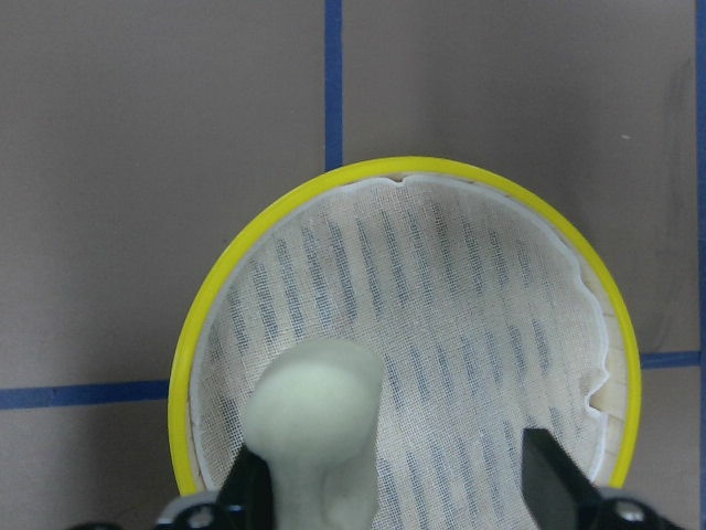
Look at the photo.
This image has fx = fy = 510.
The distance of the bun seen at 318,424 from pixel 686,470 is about 28.8 centimetres.
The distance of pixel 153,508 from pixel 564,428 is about 21.8 centimetres.
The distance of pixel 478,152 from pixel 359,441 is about 19.0 centimetres.
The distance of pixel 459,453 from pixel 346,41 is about 23.1 centimetres.
